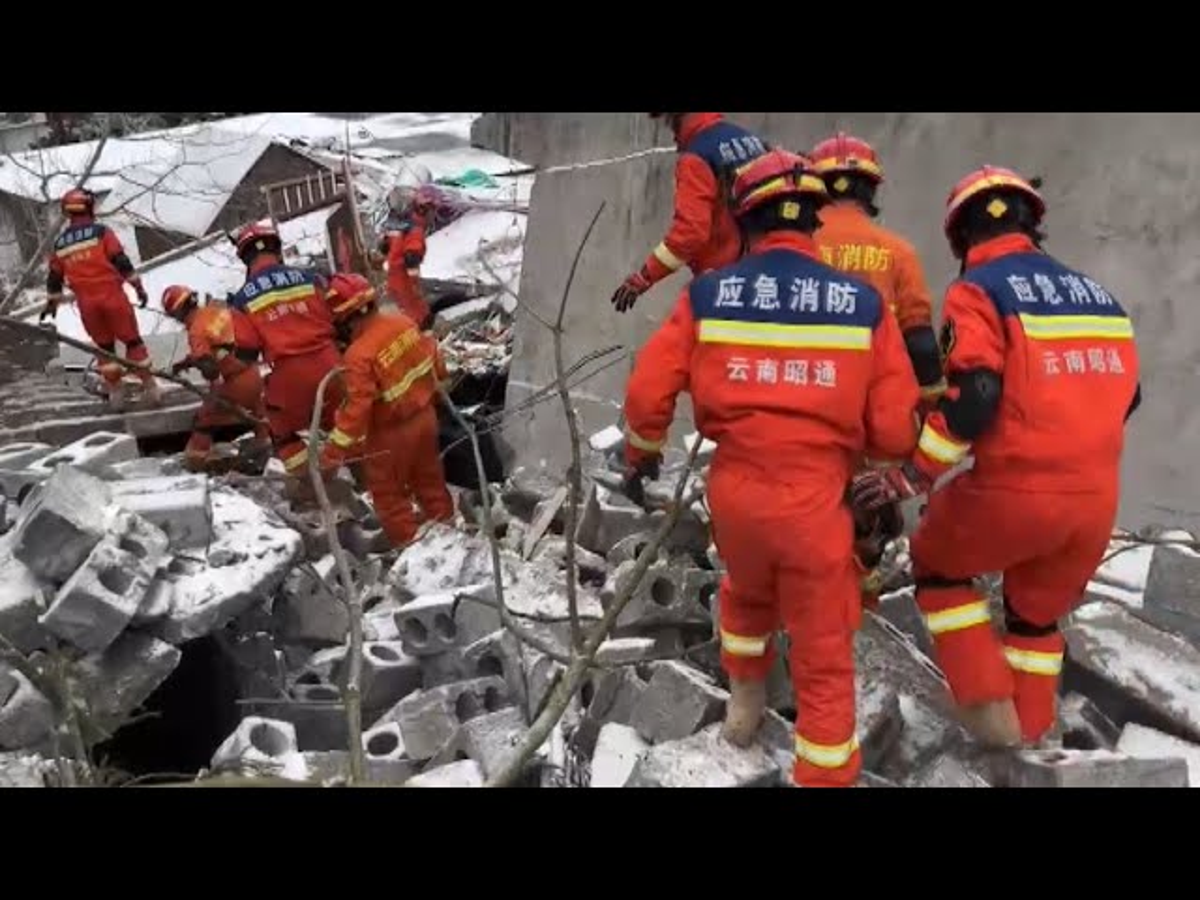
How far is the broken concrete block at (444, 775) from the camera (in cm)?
372.1
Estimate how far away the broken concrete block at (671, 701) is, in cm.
363.9
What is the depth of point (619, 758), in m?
3.596
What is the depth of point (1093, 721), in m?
3.764
